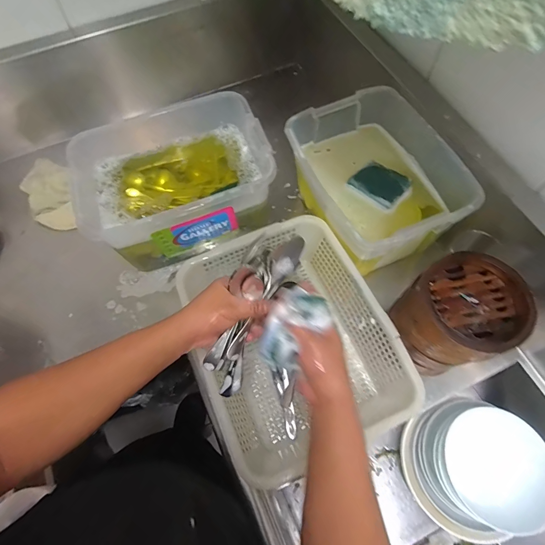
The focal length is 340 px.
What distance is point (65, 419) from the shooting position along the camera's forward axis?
0.365 meters

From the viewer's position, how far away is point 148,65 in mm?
840

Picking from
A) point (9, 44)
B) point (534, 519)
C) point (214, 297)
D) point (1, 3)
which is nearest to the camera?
point (214, 297)

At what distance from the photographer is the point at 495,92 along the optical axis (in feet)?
1.932

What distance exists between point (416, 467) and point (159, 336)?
23.03 inches

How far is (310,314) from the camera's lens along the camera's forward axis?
41.0 centimetres

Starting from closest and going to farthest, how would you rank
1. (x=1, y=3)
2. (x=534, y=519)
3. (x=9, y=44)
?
(x=534, y=519) → (x=1, y=3) → (x=9, y=44)

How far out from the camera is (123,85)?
2.809 feet

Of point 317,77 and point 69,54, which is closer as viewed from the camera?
point 69,54

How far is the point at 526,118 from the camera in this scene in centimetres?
56.2

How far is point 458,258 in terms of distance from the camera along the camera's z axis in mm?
498

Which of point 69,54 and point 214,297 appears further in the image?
point 69,54

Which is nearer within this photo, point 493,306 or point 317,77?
point 493,306

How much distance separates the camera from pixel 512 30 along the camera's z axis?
15.5cm

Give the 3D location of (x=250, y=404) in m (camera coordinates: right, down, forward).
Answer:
(-0.039, 0.240, 0.616)

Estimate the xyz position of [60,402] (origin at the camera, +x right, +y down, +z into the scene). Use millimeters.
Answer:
(-228, 141, 366)

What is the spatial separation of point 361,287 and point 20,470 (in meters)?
0.512

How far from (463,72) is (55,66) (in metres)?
0.839

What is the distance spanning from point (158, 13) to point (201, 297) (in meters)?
0.684

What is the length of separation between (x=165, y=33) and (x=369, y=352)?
830 mm

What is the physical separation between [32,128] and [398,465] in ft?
3.822

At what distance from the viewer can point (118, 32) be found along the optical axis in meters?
0.733

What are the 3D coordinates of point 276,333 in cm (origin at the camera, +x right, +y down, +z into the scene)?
(0.4, 7.4, 40.9)
